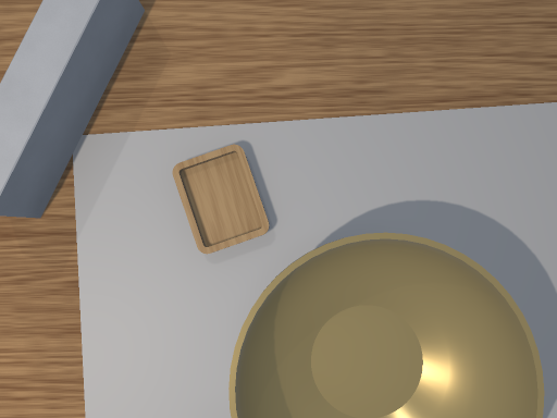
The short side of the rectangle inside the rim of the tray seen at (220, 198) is 4.9 cm.
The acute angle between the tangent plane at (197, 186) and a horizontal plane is 0°.
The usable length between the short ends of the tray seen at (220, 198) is 6.6 cm.
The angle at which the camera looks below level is 87°.
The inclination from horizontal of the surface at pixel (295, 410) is 36°.
